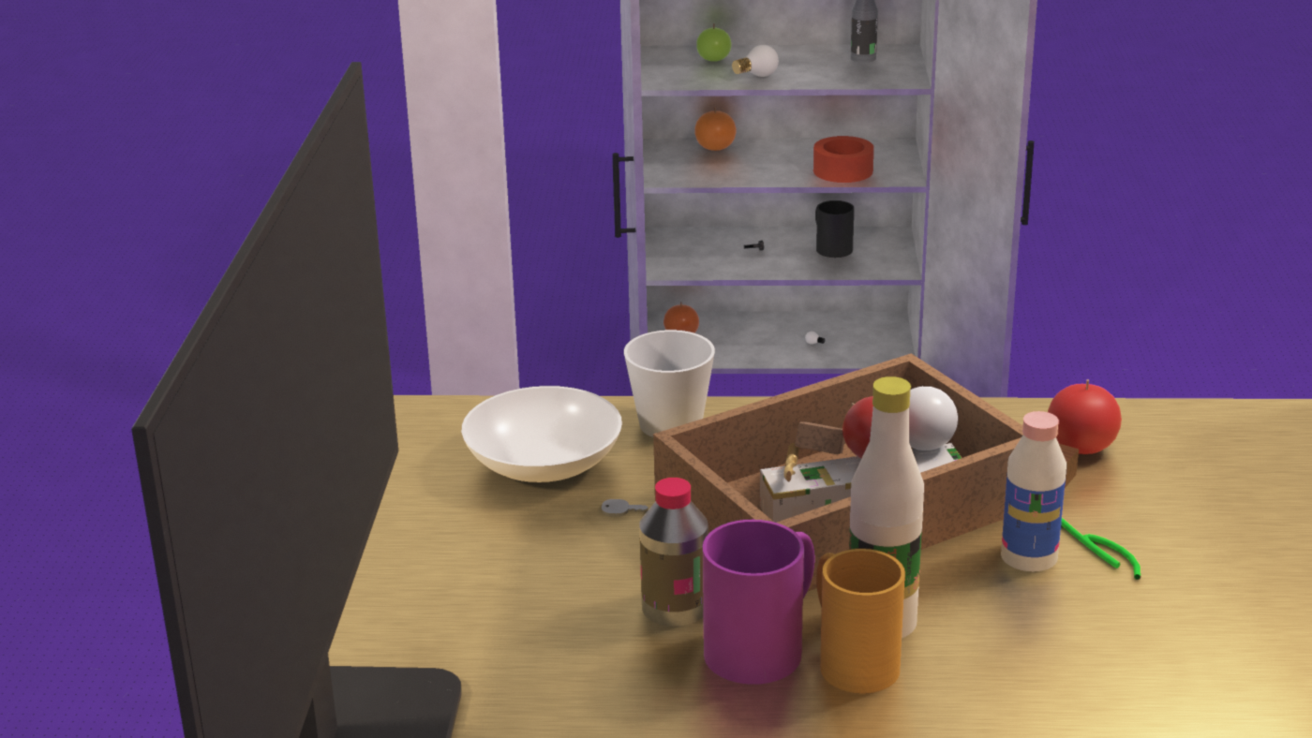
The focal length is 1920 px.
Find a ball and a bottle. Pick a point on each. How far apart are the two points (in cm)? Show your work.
Ball: pixel (931, 419), depth ~ 178.7 cm
Bottle: pixel (672, 555), depth ~ 162.3 cm
Difference across the image ~ 26.6 cm
Depth difference = 178.7 - 162.3 = 16.4 cm
Straight-line distance = sqrt(difference across the image**2 + depth difference**2) = sqrt(26.6**2 + 16.4**2) = 31.2 cm
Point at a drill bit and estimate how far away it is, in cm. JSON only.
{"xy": [791, 461], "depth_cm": 179.0}
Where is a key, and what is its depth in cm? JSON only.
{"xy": [620, 508], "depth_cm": 182.0}
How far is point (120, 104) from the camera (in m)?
5.047
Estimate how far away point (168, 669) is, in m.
2.886
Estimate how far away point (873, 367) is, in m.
1.906
